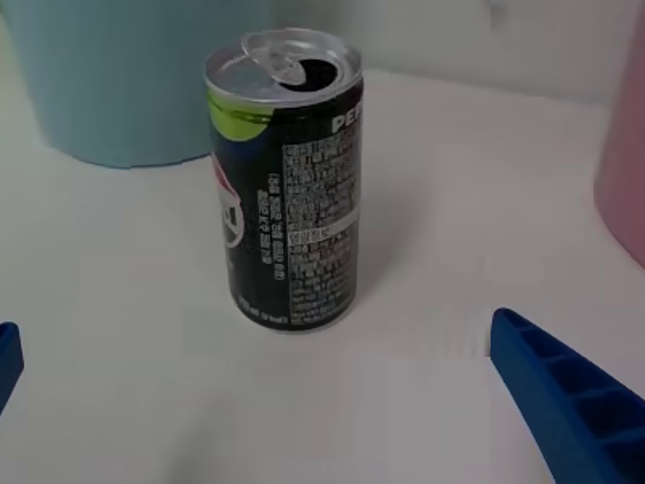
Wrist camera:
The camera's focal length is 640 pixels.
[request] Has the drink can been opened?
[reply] Yes, the drink can has been opened.
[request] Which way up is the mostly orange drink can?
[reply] It's upright, but mostly black, not orange.
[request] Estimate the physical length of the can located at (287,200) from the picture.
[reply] Estimated 11.1 centimetres.
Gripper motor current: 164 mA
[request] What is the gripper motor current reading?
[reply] 164 mA
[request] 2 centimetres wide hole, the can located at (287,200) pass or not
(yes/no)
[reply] no
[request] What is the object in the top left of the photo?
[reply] A light blue rounded container
